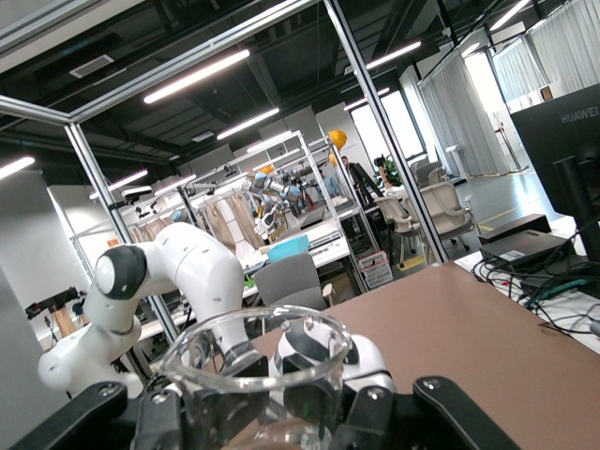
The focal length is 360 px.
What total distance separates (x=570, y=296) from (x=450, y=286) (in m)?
0.37

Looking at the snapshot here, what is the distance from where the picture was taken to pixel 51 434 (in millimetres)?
84

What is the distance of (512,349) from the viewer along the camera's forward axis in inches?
30.22

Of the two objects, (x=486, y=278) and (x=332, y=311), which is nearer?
(x=486, y=278)

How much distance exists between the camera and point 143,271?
71.5cm

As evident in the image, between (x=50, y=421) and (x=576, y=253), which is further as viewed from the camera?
(x=576, y=253)

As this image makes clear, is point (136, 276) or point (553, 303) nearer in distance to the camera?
point (136, 276)

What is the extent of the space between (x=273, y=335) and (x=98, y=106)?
159.2 cm

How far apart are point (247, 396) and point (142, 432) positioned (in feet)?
0.09

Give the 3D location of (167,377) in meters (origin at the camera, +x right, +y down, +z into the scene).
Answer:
(-0.040, 0.045, 0.107)

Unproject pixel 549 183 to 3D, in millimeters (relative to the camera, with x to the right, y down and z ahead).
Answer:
(662, -116, 960)

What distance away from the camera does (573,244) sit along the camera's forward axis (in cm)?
102.8

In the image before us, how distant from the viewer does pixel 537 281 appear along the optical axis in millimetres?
942

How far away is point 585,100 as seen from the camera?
74.6 cm

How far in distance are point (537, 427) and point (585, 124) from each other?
61.4cm

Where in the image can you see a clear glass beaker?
[258, 370]

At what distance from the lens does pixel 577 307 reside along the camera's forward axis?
0.81 m

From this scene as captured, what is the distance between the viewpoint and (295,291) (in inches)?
96.98
